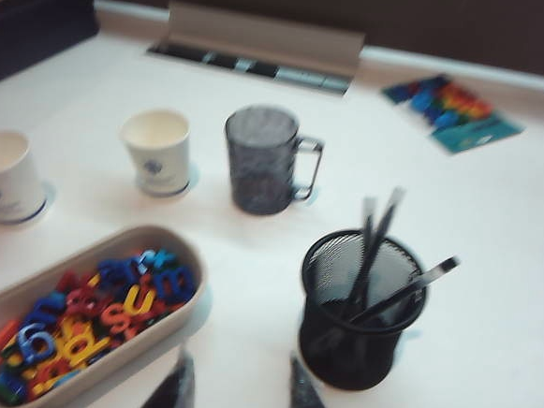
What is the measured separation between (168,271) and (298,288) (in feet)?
0.409

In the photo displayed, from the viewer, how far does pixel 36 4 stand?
69.4 centimetres

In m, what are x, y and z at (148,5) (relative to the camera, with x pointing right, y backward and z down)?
(-0.246, -0.851, -0.396)

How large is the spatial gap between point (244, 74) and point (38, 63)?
1.164 ft

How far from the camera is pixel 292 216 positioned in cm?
48.4

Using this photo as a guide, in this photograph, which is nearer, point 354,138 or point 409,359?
point 409,359

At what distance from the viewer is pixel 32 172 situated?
0.442 m

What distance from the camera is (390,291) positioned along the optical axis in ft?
1.110

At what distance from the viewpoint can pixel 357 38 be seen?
27.46 inches

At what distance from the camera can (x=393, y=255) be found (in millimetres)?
331

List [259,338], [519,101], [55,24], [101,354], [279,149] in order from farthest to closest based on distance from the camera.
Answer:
[55,24] > [519,101] > [279,149] > [259,338] > [101,354]

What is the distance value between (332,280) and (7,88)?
619 mm

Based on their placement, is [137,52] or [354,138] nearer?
[354,138]

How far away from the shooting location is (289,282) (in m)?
0.421

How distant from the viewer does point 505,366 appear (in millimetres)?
361

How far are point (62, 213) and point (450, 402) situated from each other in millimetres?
432

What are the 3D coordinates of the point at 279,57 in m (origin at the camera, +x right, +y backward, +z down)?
(0.014, -0.762, -0.263)

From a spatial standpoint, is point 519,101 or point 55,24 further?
point 55,24

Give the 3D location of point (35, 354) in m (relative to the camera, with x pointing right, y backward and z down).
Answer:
(-0.181, -0.332, 0.115)

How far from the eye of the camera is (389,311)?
332 mm

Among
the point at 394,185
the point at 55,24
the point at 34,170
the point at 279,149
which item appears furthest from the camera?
the point at 55,24

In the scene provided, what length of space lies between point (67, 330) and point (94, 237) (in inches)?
5.06

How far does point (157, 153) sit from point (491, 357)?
36.4 cm
